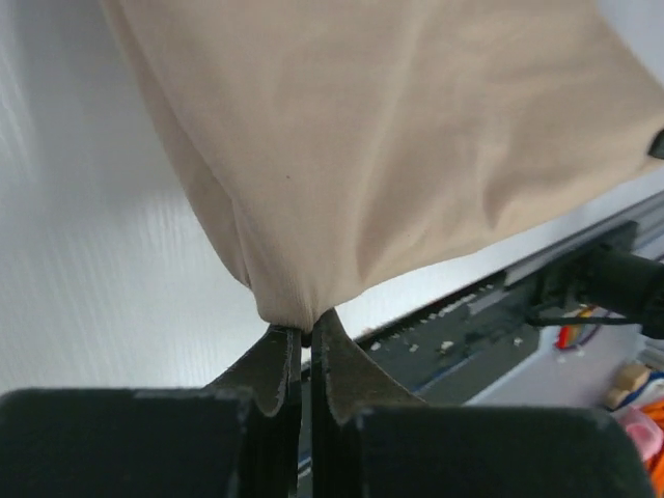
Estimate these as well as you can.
Measured from the camera, the spot at pixel (x=184, y=309) is 211 millimetres away.
Of the spot at pixel (x=11, y=72) and the spot at pixel (x=183, y=469), the one with the larger depth is the spot at pixel (x=11, y=72).
The actual distance between the spot at pixel (x=450, y=26) and the spot at pixel (x=11, y=72) is close to 198 millimetres.
The camera sees the spot at pixel (x=297, y=383) at a depth of 80 millimetres.
A straight line from the spot at pixel (x=297, y=383) to the spot at pixel (x=570, y=25) would be 273 millimetres long.
